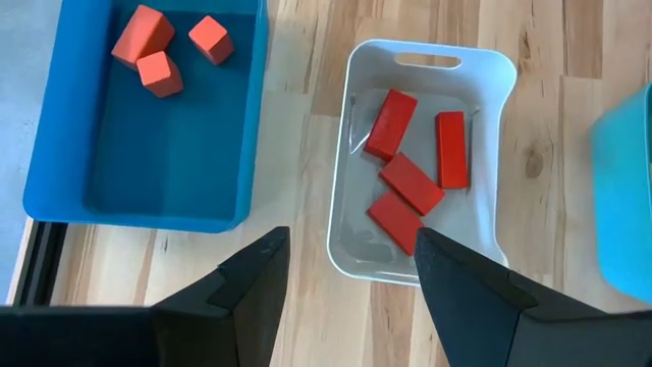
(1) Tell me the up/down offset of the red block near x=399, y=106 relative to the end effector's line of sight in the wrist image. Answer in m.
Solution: 0.020 m up
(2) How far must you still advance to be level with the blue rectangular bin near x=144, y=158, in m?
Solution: 0.237 m
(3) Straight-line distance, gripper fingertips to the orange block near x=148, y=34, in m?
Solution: 0.340 m
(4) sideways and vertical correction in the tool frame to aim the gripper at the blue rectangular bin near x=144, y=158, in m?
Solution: 0.205 m left; 0.034 m down
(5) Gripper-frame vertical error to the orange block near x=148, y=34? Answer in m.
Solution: 0.087 m up
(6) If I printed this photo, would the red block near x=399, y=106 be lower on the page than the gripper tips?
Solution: no
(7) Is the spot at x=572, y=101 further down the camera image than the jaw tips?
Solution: no
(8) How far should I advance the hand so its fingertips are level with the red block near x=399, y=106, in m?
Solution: 0.223 m
